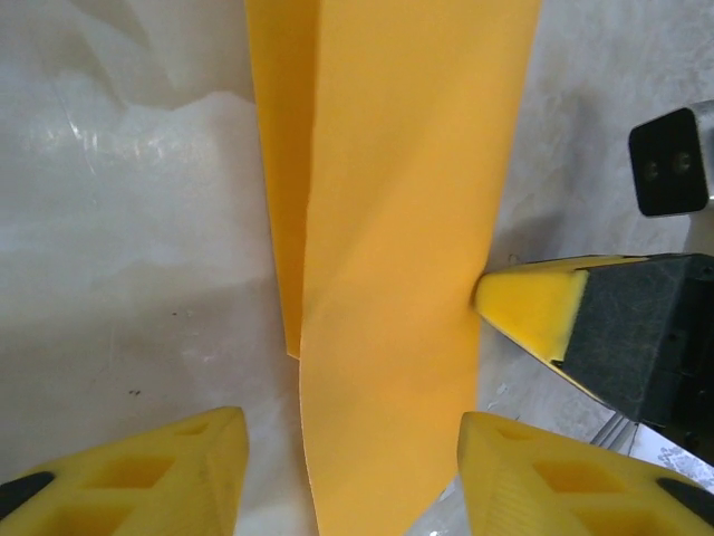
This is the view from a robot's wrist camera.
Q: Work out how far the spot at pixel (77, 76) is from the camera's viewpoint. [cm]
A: It's roughly 6.9 cm from the lens.
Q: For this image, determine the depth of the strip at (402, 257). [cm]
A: Depth: 13.7 cm.
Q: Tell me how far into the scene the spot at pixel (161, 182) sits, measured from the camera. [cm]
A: Estimated at 8.2 cm.
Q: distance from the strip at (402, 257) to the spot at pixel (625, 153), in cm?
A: Around 21.1 cm.
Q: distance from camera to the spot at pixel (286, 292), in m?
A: It's roughly 0.109 m from the lens.
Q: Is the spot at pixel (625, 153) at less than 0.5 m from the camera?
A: Yes
